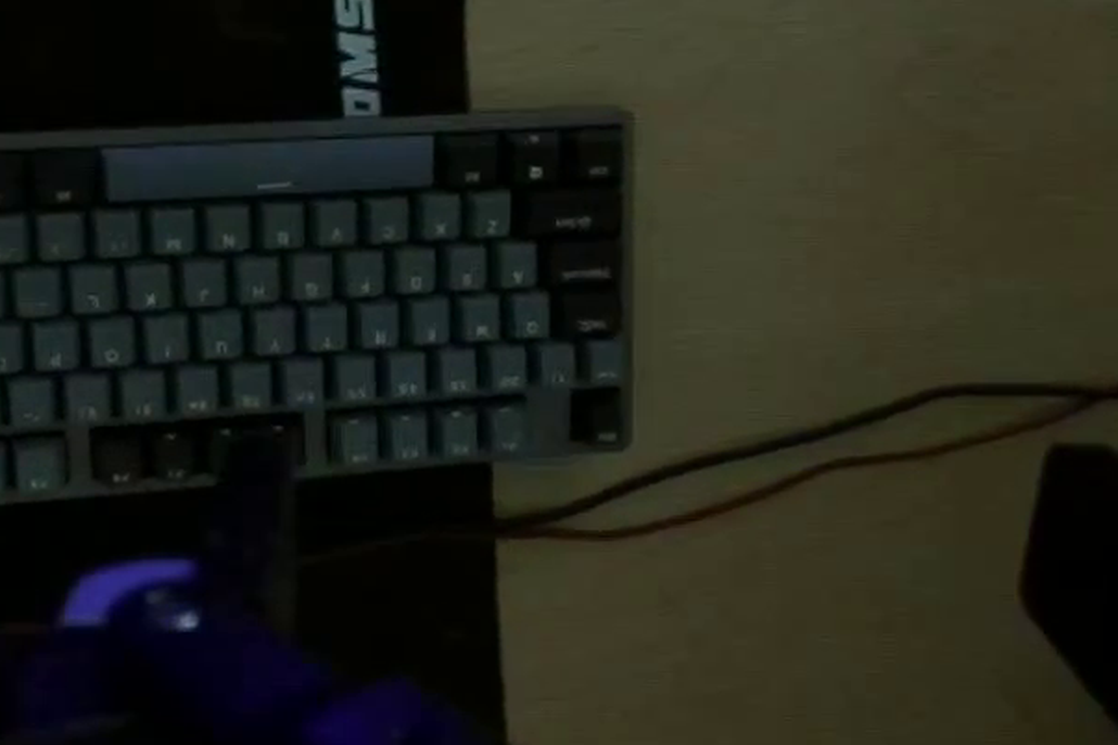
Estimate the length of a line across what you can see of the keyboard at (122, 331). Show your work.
Real size ≈ 12.9 cm
Edges: (108, 132), (134, 491)
Apparent size = √((134 - 108)² + (491 - 132)²) = 360 px
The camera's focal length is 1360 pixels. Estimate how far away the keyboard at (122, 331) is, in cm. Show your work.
Distance from the camera = focal length × real size / apparent size = 1360 × 12.9 / 360 = 48.7 cm
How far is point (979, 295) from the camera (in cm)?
57.3
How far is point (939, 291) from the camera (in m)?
0.569
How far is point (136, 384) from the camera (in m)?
0.487
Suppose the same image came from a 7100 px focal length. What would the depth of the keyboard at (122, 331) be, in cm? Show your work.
Distance from the camera = focal length × real size / apparent size = 7100 × 12.9 / 360 = 254.4 cm
